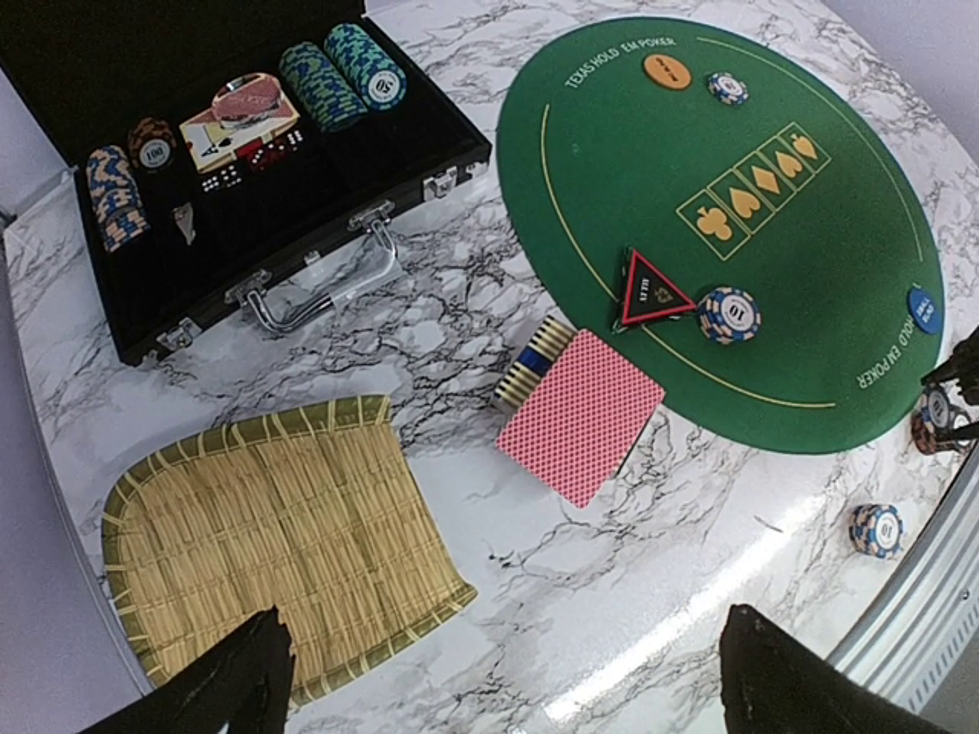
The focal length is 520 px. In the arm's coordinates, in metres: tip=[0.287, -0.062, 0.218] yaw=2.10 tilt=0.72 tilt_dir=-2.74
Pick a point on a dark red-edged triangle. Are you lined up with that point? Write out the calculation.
Dark red-edged triangle: at (653, 298)
Where the gripper would land if it went straight down: (467, 566)
Error right in the picture ≈ 0.128 m
Error up in the picture ≈ 0.173 m
Picture right, in the arm's axes = (cos(yaw), sin(yaw)) = (cos(2.10), sin(2.10)) = (-0.505, 0.863)
Picture up, in the arm's axes = (-sin(yaw), cos(yaw)) = (-0.863, -0.505)
Move = error right × picture right + error up × picture up = 0.128 × (-0.505, 0.863) + 0.173 × (-0.863, -0.505) = (-0.214, 0.023) m
Goal = tip + move = (0.287, -0.062) + (-0.214, 0.023) = (0.073, -0.039) m
Distance to move = √((-0.214)² + 0.023²) = 0.215 m
Lined up (within 0.02 m)? 0.215 ≥ 0.02, so no
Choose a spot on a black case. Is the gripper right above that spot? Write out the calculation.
Black case: at (94, 68)
Where the gripper would land if it went straight down: (467, 566)
Error right in the picture ≈ -0.290 m
Error up in the picture ≈ 0.324 m
Picture right, in the arm's axes = (cos(yaw), sin(yaw)) = (cos(2.10), sin(2.10)) = (-0.505, 0.863)
Picture up, in the arm's axes = (-sin(yaw), cos(yaw)) = (-0.863, -0.505)
Move = error right × picture right + error up × picture up = -0.290 × (-0.505, 0.863) + 0.324 × (-0.863, -0.505) = (-0.133, -0.414) m
Goal = tip + move = (0.287, -0.062) + (-0.133, -0.414) = (0.154, -0.476) m
Distance to move = √((-0.133)² + (-0.414)²) = 0.435 m
Lined up (within 0.02 m)? 0.435 ≥ 0.02, so no
